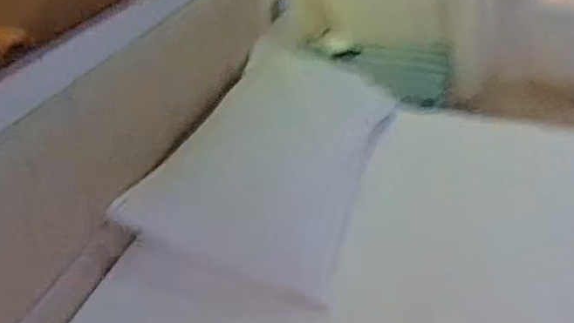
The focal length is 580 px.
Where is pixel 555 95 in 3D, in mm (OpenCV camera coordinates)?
(1037, -256, 2245)

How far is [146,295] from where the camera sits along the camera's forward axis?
3.316ft

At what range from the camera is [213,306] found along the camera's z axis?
40.57 inches

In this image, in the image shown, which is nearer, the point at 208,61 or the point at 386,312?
the point at 386,312

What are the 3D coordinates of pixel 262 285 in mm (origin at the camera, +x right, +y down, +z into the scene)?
(-46, 230, 1086)

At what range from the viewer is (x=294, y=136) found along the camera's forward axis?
1390mm

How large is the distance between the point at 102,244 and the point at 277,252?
0.33 m

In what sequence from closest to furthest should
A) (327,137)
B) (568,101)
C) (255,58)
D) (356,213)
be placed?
(356,213) < (327,137) < (255,58) < (568,101)

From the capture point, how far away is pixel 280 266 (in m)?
1.12

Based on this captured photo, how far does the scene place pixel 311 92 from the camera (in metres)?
1.49

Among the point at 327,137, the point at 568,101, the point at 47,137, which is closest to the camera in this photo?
the point at 47,137

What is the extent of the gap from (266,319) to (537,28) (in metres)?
1.77

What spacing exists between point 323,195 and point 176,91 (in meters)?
0.42

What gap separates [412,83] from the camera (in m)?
2.43

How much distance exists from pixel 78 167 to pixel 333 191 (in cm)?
53.5

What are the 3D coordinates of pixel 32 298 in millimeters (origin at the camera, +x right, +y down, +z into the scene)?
(-397, 214, 918)

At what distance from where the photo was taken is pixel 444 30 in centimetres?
232.2

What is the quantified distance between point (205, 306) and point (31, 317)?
27.7 centimetres

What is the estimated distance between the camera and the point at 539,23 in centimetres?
226.3

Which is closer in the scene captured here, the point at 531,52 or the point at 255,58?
the point at 255,58

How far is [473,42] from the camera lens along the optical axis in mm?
2298

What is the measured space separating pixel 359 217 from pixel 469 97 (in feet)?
4.24

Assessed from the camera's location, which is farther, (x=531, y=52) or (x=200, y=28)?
(x=531, y=52)
